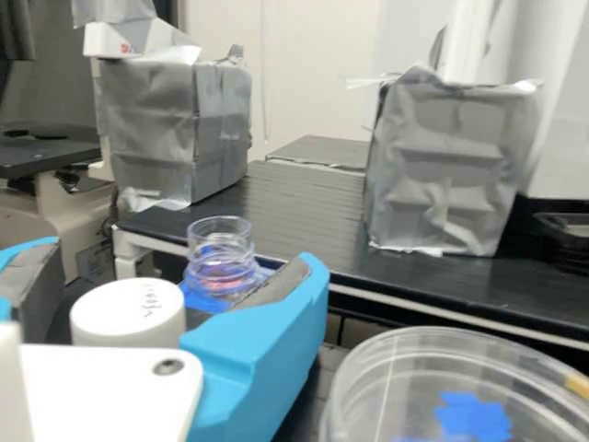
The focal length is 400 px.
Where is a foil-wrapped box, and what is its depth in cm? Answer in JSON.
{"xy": [451, 145], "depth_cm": 26.2}
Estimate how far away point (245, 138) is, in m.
0.405
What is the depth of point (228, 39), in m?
1.165
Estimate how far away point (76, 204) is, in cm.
41.8
